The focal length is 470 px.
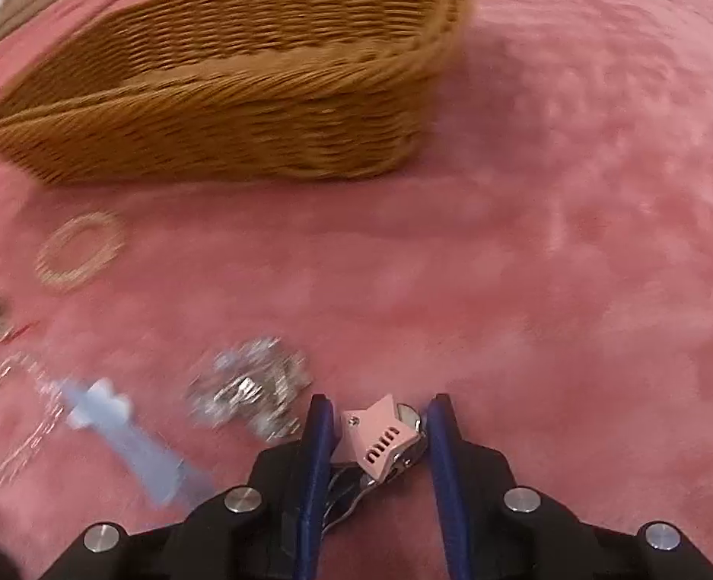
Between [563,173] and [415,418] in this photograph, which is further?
[563,173]

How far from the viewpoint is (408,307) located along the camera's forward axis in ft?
0.48

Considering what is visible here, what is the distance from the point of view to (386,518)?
107 millimetres

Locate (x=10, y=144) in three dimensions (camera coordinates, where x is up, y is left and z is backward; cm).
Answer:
(7.2, 17.1, -17.6)

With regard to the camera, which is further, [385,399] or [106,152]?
[106,152]

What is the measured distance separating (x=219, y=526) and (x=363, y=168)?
145 mm

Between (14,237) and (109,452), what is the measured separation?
172 millimetres

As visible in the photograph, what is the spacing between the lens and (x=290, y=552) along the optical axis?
70 millimetres

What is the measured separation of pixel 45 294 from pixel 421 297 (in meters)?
0.17

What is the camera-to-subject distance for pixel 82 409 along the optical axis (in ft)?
0.46

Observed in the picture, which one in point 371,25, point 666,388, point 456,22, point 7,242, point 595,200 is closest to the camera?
point 666,388

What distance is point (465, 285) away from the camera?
14.8cm

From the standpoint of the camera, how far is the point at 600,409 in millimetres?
114

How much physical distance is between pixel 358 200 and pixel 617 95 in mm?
160

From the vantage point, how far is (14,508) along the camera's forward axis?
0.391 feet

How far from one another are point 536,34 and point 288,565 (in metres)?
0.32

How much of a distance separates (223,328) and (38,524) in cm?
9.7

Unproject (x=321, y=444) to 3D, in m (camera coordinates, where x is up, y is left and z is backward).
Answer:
(-0.034, 0.008, -0.100)

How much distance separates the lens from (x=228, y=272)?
0.555 feet

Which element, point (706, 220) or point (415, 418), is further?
point (706, 220)

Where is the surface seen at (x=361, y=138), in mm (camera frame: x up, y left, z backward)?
(55, -2, -163)

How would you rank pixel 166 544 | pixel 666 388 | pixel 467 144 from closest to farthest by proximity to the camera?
1. pixel 166 544
2. pixel 666 388
3. pixel 467 144

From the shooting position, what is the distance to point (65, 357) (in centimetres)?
15.7
